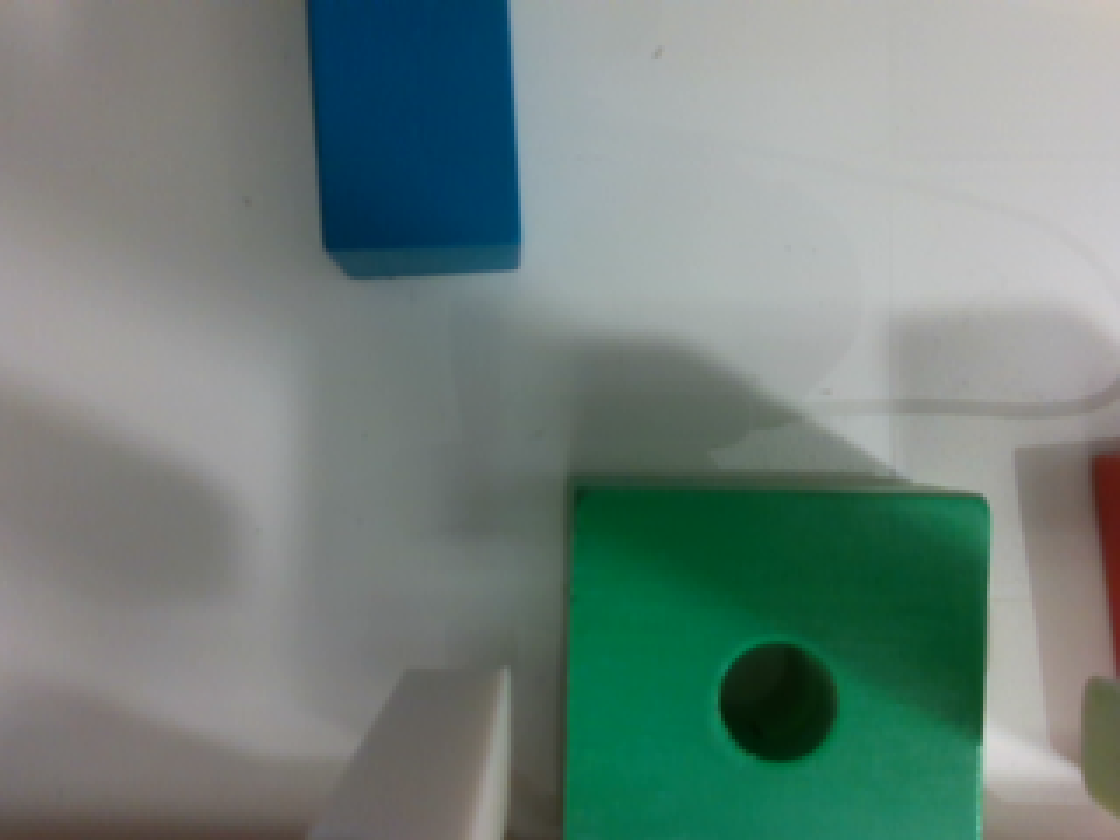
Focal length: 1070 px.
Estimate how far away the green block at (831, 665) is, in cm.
15.2
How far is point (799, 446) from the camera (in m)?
0.184
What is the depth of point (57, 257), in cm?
18.1
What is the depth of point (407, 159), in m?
0.155
